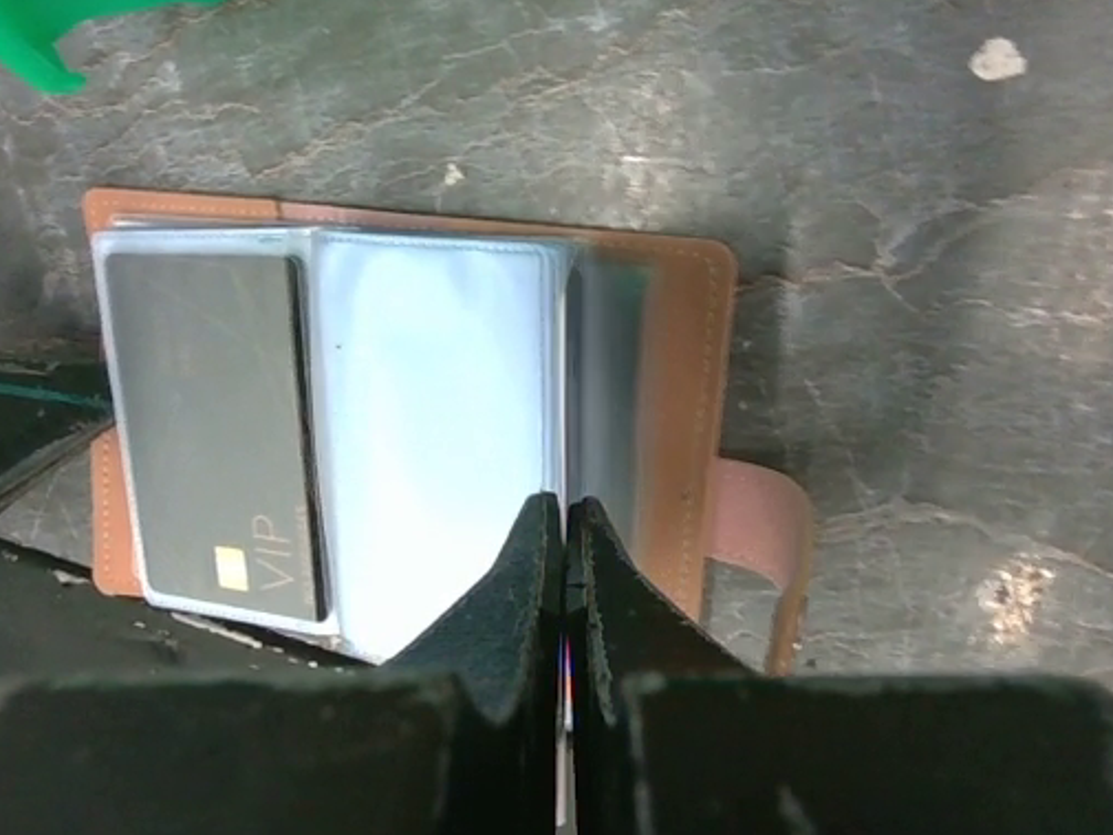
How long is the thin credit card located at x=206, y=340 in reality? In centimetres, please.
8.8

